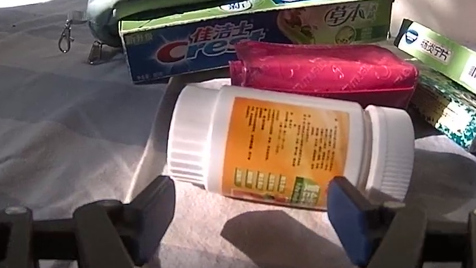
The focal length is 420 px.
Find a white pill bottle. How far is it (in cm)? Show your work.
Position in the image: (261, 146)
Opposite edges: (169, 133), (412, 166)
Apparent size = sqrt((412 - 169)^2 + (166 - 133)^2) = 245 px
Actual size: about 10.5 cm
Depth = focal length * actual size / apparent size = 420 * 10.5 / 245 = 18.0 cm
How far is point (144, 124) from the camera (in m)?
0.24
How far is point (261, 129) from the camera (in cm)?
17.1
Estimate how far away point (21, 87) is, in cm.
26.2
